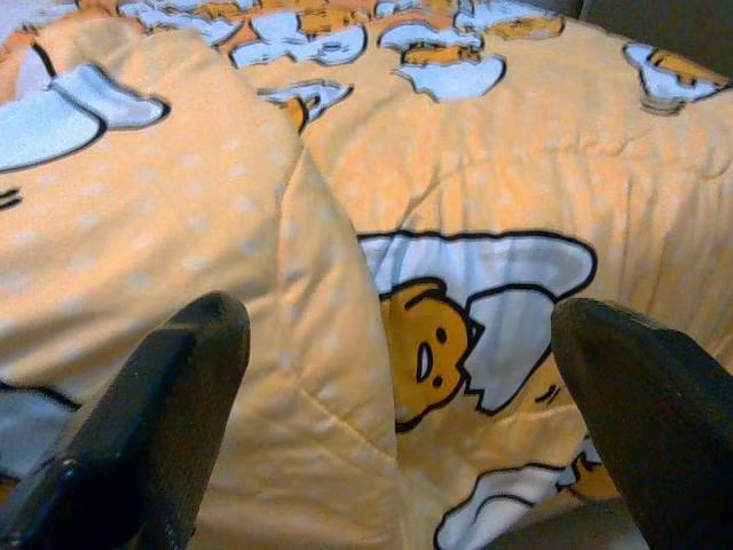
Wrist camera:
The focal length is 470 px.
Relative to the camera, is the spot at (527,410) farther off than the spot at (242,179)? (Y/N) Y
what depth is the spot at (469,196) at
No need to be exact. 35 cm
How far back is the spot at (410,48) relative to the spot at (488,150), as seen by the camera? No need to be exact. 17 cm
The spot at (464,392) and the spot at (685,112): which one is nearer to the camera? The spot at (464,392)
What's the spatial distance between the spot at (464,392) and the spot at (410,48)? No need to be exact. 41 cm
